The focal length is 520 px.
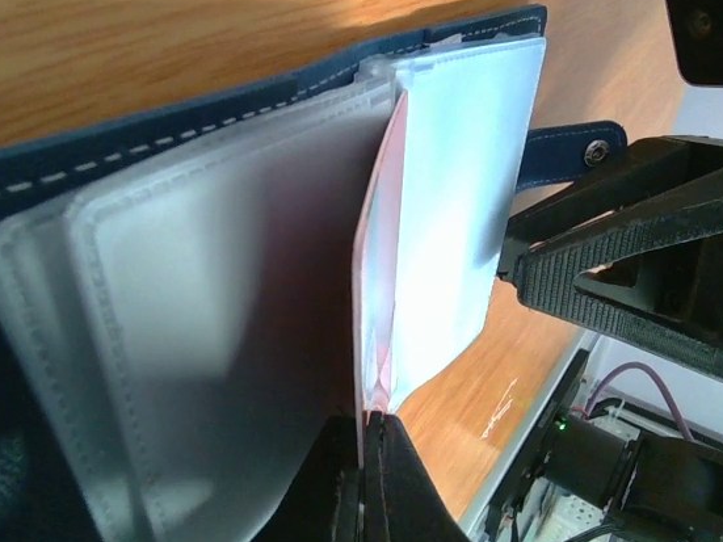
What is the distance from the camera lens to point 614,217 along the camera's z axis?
0.142m

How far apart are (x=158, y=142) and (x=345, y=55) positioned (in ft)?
0.128

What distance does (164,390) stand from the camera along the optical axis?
2.76 inches

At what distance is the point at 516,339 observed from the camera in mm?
274

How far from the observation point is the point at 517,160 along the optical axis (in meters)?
0.142

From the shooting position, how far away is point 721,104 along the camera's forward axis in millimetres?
503

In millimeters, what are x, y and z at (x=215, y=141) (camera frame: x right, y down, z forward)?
(-19, -17, 65)

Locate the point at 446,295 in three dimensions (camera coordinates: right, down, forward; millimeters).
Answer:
(24, 7, 146)

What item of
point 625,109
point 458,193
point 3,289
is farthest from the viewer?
point 625,109

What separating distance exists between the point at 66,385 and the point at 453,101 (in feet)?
0.286

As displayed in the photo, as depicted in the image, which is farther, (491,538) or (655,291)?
(491,538)

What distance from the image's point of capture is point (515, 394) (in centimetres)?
33.2

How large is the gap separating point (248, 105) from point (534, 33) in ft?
0.305

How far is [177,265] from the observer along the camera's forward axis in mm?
64

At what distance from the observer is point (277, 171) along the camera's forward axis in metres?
0.074

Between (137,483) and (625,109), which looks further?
(625,109)

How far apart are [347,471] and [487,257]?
0.319 ft

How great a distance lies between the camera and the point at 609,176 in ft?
0.535

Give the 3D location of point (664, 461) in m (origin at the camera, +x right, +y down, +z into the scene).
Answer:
(0.235, 0.147, 0.399)

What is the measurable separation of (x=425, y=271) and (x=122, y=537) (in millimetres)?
85

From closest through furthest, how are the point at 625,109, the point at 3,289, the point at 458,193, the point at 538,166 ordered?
the point at 3,289 < the point at 458,193 < the point at 538,166 < the point at 625,109

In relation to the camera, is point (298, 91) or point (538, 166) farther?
point (538, 166)

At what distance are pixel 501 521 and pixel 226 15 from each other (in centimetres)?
42.5
